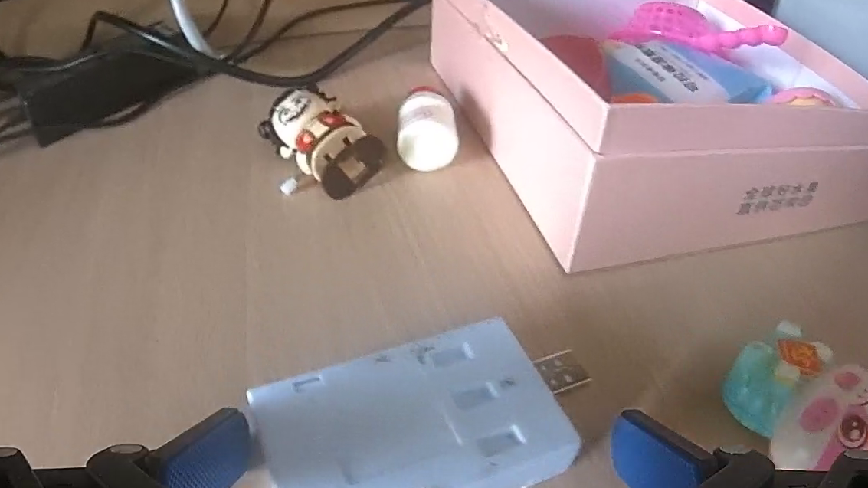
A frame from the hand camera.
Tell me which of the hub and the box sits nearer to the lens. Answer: The hub, I think.
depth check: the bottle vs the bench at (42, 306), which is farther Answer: The bottle, it's more distant.
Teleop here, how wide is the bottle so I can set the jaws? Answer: I'd say 2.6cm.
